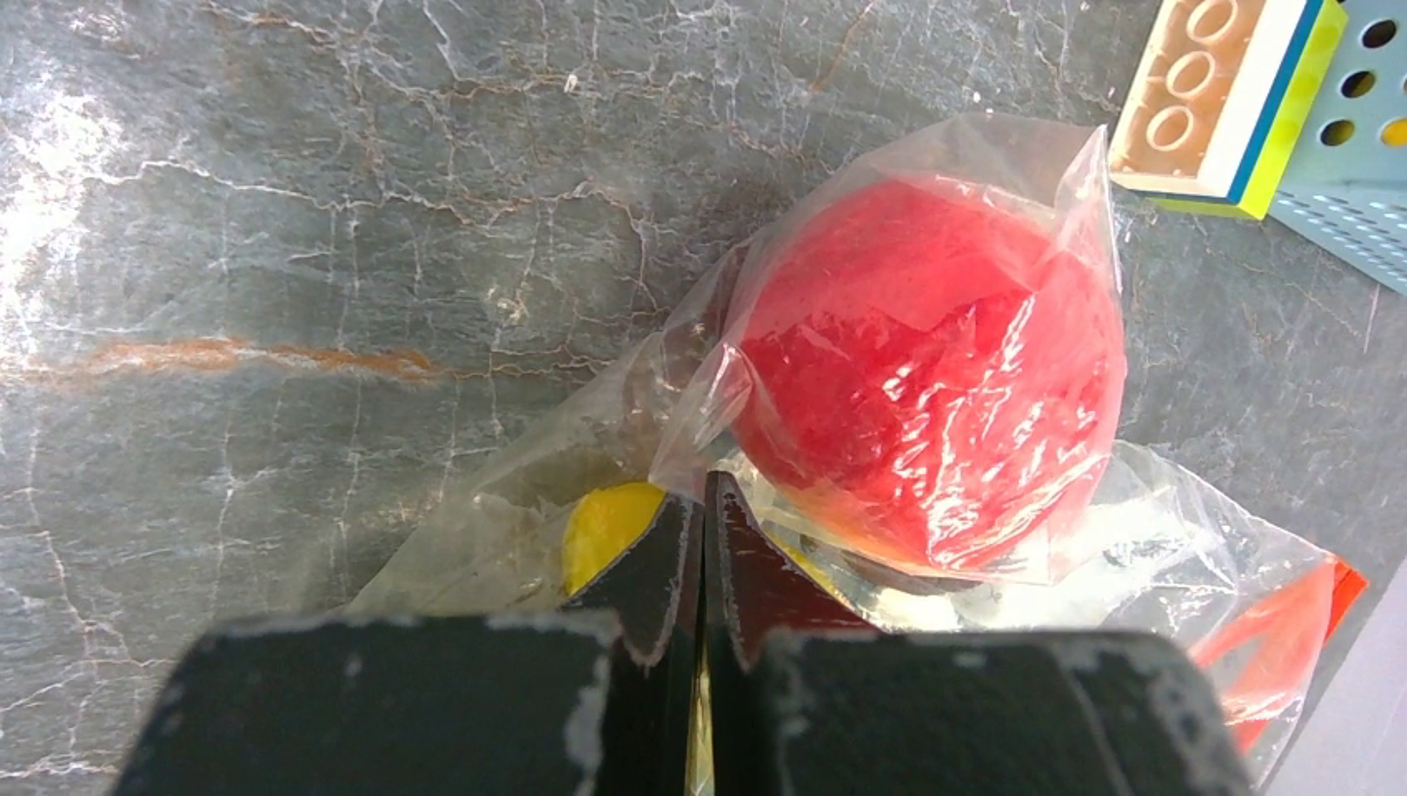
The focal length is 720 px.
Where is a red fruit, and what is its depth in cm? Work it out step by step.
Pixel: (929, 344)
Endpoints: (866, 553), (979, 196)
Apparent span = √((979 - 866)² + (553 - 196)²) = 374 px
Real span ≈ 6.8 cm
Distance = focal length × real span / apparent span = 720 × 6.8 / 374 = 13.1 cm
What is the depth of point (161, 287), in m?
0.118
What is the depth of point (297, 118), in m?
0.120
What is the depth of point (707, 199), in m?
0.164
